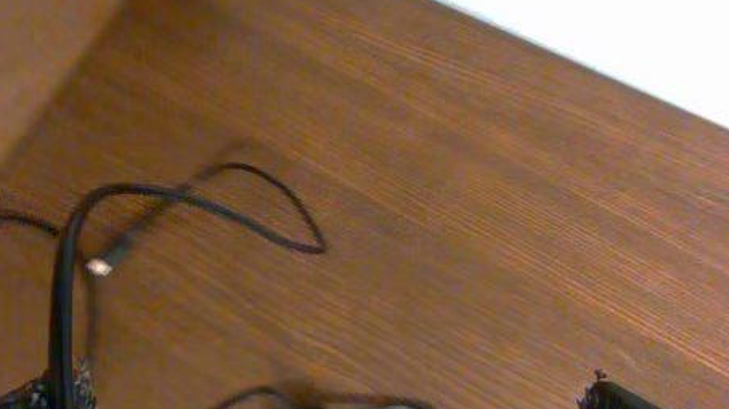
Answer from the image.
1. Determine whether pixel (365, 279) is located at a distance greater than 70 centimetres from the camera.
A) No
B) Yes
A
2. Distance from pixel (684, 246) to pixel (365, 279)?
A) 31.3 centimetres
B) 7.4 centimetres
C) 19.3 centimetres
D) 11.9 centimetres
C
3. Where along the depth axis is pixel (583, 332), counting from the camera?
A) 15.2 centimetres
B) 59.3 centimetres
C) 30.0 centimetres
C
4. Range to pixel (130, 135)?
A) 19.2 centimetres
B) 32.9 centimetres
B
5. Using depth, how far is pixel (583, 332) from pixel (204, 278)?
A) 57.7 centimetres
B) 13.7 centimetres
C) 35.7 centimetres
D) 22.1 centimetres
D
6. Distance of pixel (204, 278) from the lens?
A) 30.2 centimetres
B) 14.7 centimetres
A
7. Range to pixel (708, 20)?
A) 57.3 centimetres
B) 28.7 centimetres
B
